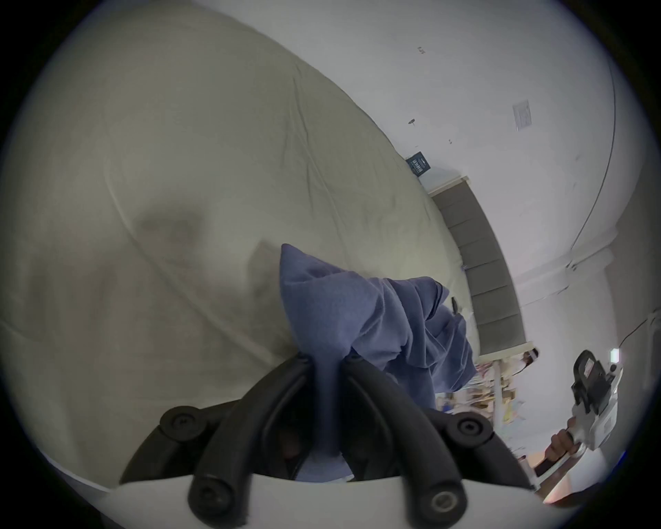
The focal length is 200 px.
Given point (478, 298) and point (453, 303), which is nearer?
point (453, 303)

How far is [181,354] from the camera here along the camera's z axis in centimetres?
7.5

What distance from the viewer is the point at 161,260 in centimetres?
8.1

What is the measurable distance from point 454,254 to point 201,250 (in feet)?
3.564

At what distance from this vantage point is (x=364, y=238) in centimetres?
25.3

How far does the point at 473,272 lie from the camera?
0.920 metres

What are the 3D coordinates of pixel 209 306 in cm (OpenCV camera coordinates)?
(-6.9, 2.3, 9.5)

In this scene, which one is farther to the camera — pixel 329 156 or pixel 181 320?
pixel 329 156

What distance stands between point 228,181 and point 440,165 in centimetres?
144.2

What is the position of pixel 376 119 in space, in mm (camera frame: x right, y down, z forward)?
(249, -794, 855)

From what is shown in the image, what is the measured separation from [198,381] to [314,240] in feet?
0.478

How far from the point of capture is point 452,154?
1017 millimetres

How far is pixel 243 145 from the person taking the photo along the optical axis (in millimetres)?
147

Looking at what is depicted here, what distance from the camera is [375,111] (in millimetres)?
809

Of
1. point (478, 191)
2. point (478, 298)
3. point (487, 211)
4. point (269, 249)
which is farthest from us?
point (487, 211)

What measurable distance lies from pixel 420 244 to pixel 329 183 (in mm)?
351

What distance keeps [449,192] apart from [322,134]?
4.207 ft

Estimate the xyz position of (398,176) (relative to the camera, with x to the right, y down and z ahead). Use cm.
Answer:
(22.1, -29.2, 57.8)

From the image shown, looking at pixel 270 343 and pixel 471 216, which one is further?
pixel 471 216

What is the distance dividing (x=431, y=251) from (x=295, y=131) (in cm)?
50.9

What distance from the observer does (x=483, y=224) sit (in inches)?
37.15

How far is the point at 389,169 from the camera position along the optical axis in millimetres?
527

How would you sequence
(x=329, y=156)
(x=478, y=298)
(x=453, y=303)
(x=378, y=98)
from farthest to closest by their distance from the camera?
(x=478, y=298) > (x=378, y=98) > (x=453, y=303) > (x=329, y=156)
